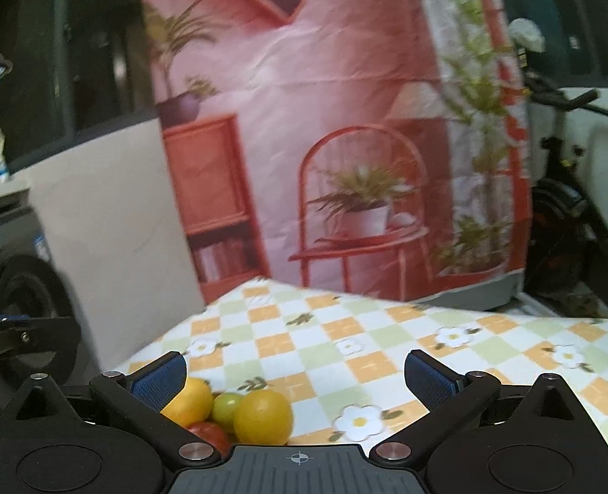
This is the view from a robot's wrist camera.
Q: Quick one: the spot at pixel (549, 352) or the spot at pixel (531, 304), which is farther out from the camera?
(A) the spot at pixel (549, 352)
(B) the spot at pixel (531, 304)
A: (B) the spot at pixel (531, 304)
Q: Quick one: the spot at pixel (490, 160) or the spot at pixel (144, 273), which is farther out from the camera?
(A) the spot at pixel (144, 273)
(B) the spot at pixel (490, 160)
A: (A) the spot at pixel (144, 273)
Q: At what distance from the camera does the spot at pixel (416, 243) appear?
(A) 148.3 centimeters
(B) 103.9 centimeters
A: (B) 103.9 centimeters
Q: Depth to the spot at pixel (32, 120), please.
(A) 101.9 centimeters
(B) 24.6 centimeters
(C) 50.1 centimeters
A: (A) 101.9 centimeters
